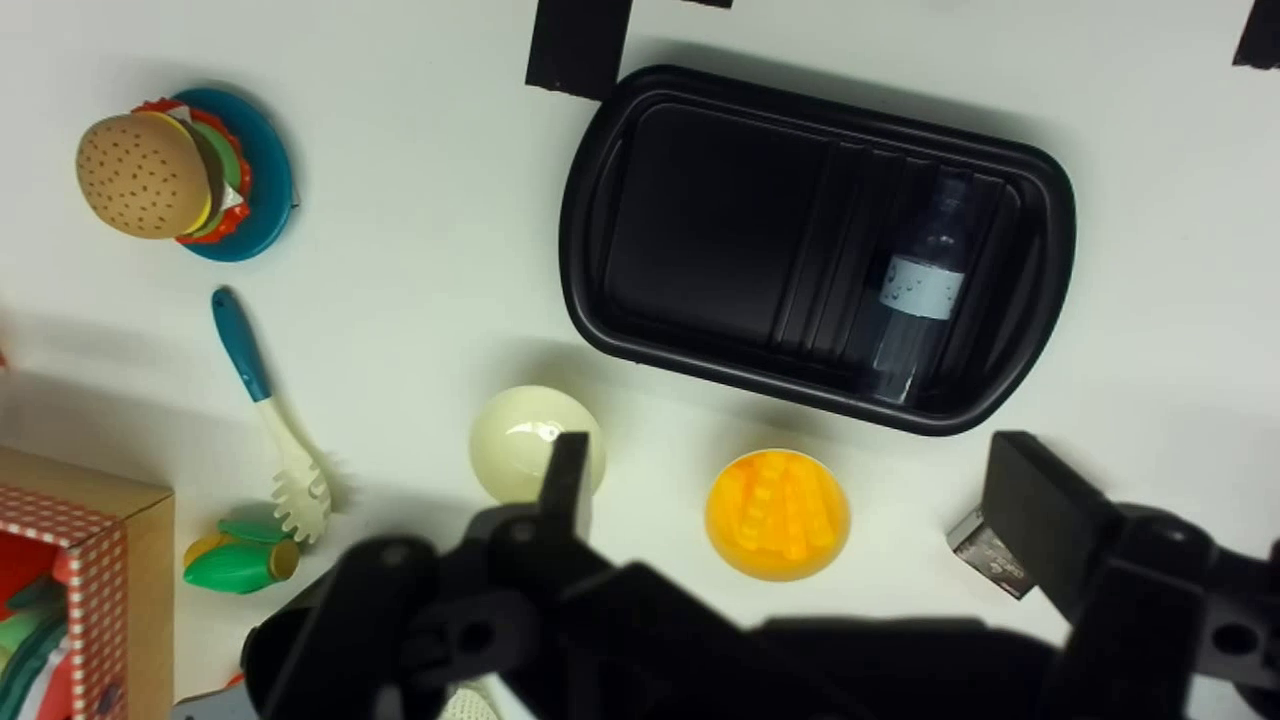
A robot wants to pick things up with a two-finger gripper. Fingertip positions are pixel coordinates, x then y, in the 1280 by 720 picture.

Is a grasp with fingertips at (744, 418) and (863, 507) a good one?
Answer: Yes

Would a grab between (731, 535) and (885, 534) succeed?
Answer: No

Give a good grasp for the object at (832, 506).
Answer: [[699, 497], [852, 492]]

